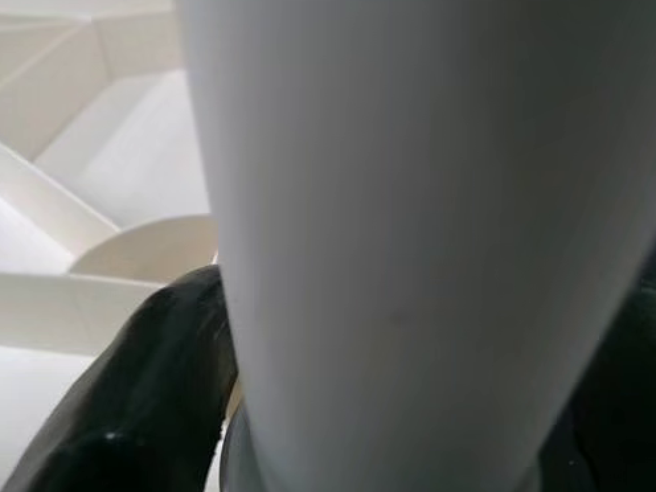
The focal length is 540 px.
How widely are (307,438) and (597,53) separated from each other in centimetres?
4.7

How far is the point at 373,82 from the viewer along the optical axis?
40 mm

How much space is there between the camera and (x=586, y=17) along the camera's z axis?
0.04 metres

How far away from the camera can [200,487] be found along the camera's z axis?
6.4cm

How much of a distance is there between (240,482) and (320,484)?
16mm

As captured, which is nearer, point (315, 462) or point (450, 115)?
point (450, 115)

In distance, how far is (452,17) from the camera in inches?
1.42

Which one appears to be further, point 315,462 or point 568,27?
point 315,462

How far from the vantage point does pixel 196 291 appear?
75mm

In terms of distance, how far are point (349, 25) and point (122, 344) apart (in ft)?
0.16

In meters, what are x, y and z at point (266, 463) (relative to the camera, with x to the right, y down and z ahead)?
(-0.008, 0.027, 0.069)

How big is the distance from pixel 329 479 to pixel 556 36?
0.164ft

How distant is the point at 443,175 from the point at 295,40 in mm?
16

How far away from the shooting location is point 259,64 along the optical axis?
0.04 metres

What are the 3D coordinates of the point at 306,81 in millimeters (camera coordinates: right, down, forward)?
(-2, -13, 42)

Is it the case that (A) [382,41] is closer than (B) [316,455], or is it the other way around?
(A) [382,41]

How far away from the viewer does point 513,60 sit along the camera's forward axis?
0.04 m

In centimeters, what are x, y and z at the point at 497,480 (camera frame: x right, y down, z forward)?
(1.9, 2.7, 6.1)

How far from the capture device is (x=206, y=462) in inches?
2.56

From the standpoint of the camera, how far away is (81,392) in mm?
63
